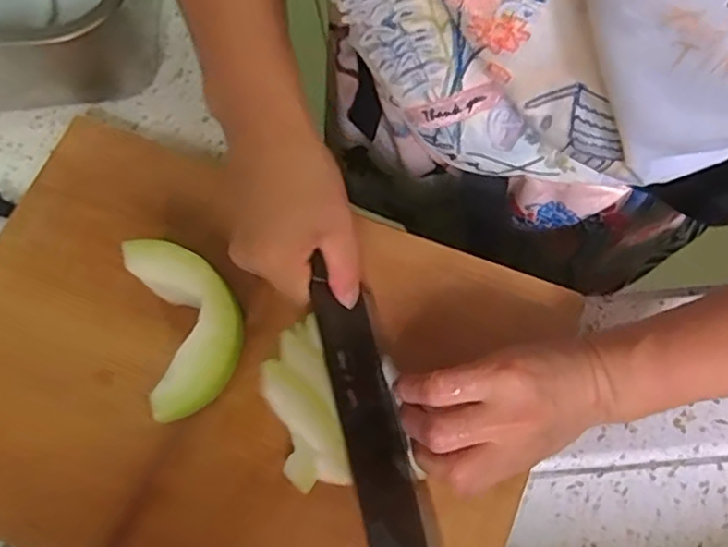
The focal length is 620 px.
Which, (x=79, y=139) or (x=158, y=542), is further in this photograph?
(x=79, y=139)

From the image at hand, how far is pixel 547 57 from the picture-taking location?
0.921 ft

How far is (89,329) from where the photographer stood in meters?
0.429

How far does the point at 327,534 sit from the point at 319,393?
10.5 centimetres

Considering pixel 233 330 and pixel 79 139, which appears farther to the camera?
pixel 79 139

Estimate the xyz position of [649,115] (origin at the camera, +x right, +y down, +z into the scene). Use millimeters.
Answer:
(119, -66, 252)

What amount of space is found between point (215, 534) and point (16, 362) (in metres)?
0.177

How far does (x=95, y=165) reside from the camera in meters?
0.485

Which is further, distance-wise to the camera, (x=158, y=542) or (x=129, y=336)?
(x=129, y=336)

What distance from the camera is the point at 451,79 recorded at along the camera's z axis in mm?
332

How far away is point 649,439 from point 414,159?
0.297 meters

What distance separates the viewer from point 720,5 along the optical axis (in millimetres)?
187

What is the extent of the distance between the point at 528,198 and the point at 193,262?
22.7cm

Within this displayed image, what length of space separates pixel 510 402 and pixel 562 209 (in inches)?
6.67

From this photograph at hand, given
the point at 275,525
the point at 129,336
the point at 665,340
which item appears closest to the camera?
the point at 665,340

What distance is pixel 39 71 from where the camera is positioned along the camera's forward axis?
1.527ft

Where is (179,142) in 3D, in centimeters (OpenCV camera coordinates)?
(-13.9, -9.9, 49.4)

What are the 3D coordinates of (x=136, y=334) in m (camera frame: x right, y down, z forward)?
(-0.150, 0.041, 0.424)

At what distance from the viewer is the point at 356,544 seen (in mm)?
348

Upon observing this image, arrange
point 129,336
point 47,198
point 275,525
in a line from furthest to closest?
point 47,198
point 129,336
point 275,525

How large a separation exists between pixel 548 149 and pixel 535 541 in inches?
10.27

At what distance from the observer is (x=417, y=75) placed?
0.329 metres

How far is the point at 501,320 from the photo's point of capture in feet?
1.323
